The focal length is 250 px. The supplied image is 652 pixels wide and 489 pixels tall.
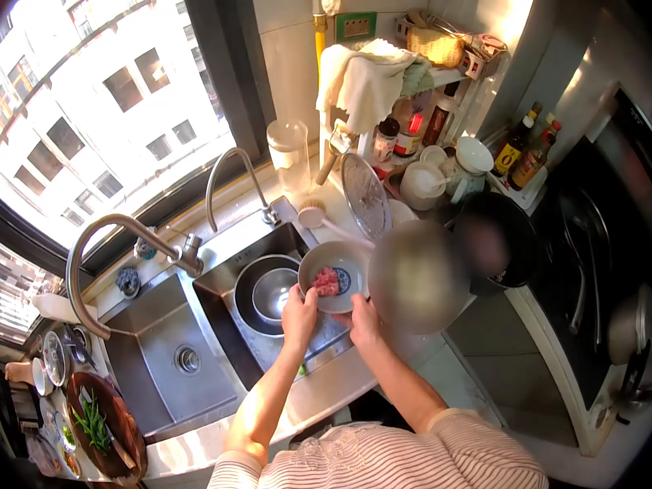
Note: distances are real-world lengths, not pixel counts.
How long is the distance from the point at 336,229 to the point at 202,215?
1.152 ft

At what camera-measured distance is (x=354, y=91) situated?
341 mm

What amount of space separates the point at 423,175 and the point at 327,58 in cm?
37.7

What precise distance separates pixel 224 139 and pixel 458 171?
74.8 centimetres

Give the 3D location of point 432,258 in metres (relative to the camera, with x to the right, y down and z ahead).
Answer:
(0.243, 0.033, 0.539)

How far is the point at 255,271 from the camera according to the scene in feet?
2.244

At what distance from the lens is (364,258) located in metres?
0.529

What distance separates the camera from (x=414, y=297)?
50.6 centimetres

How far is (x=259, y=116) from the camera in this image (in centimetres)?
50.3

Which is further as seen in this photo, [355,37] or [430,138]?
[430,138]

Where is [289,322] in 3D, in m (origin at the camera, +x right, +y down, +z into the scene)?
(-0.062, 0.134, 0.415)

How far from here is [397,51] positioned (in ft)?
1.099

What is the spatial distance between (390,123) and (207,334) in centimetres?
67.4

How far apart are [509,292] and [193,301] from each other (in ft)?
2.692

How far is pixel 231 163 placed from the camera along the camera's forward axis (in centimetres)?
62.5

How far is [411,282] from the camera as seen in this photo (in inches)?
20.40

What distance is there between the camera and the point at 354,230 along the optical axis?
23.92 inches

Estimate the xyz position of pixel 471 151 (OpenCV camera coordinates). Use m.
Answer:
(0.361, -0.227, 0.515)

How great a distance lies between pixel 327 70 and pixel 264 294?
58.1 cm
